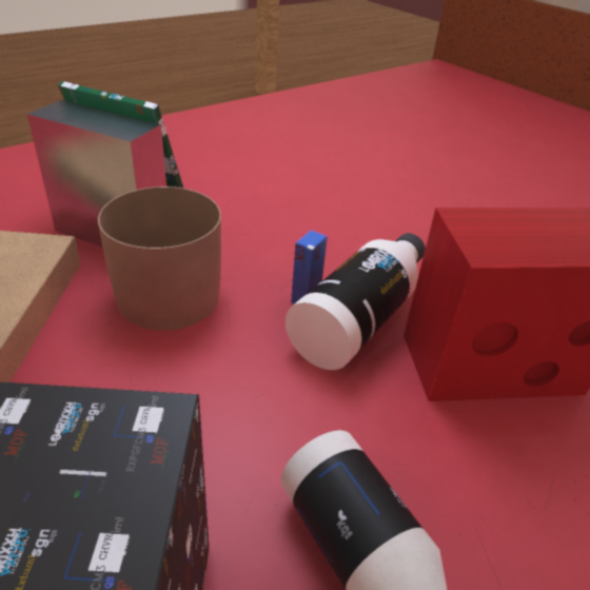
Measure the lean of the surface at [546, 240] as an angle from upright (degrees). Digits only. 90
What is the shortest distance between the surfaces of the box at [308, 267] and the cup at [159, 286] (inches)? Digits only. 2.4
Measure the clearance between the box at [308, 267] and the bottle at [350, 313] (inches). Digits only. 0.5
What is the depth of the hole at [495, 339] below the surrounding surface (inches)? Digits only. 0.2
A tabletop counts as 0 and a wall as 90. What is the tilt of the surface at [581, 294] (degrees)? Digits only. 90
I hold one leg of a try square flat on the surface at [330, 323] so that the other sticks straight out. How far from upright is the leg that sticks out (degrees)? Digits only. 90
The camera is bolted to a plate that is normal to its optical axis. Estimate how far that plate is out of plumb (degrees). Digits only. 38
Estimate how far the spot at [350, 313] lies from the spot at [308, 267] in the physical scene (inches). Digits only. 2.9
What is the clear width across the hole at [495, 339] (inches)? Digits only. 1.3
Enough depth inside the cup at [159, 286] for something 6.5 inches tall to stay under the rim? no
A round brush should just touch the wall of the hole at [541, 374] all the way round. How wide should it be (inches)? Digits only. 1.1
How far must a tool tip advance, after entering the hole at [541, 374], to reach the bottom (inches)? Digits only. 0.3
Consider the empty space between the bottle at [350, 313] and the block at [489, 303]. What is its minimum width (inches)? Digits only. 0.4
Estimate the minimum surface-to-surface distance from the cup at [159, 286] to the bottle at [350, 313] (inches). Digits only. 2.9
